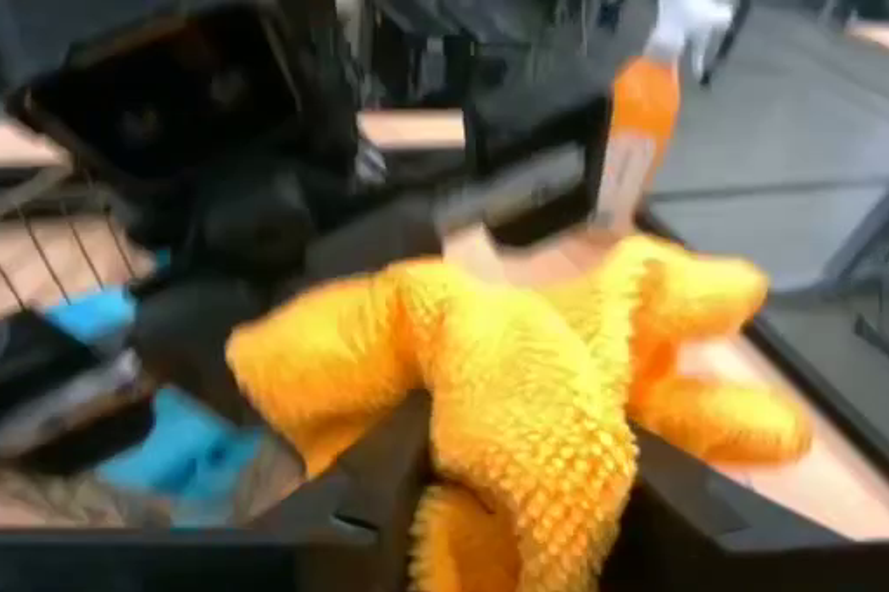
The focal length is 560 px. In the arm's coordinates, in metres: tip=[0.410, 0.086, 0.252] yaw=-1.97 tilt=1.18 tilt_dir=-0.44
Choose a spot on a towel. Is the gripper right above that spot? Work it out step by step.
Towel: pixel (542, 365)
Going straight down, the gripper lands at: (506, 411)
Error right in the picture ≈ 0.000 m
Error up in the picture ≈ -0.012 m, after correcting for the viewing angle (in raw pixels, the point is above the landing spot)
Picture right, in the arm's axes = (cos(yaw), sin(yaw)) = (cos(-1.97), sin(-1.97)) = (-0.389, -0.921)
Picture up, in the arm's axes = (-sin(yaw), cos(yaw)) = (0.921, -0.389)
Move = error right · picture right + error up · picture up = 0.000 · (-0.389, -0.921) + (-0.012) · (0.921, -0.389) = (-0.011, 0.005) m
Goal = tip + move = (0.410, 0.086) + (-0.011, 0.005) = (0.399, 0.091) m
Length of the move = √((-0.011)² + 0.005²) = 0.012 m
Lined up (within 0.02 m)? 0.012 < 0.02, so yes
